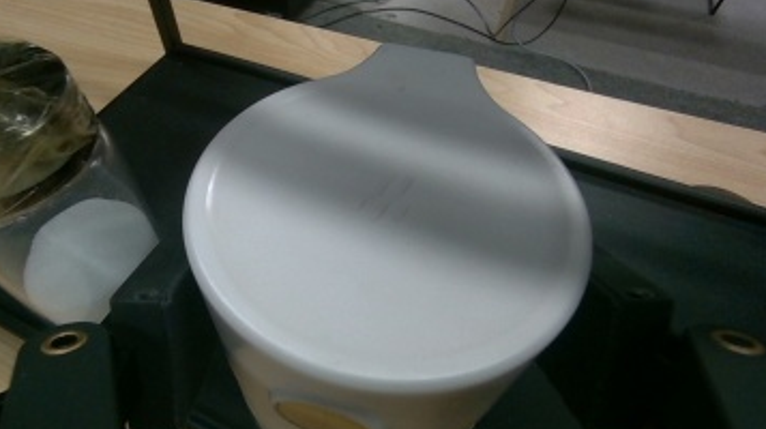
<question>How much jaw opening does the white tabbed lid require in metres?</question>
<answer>Looks like 0.046 meters.</answer>
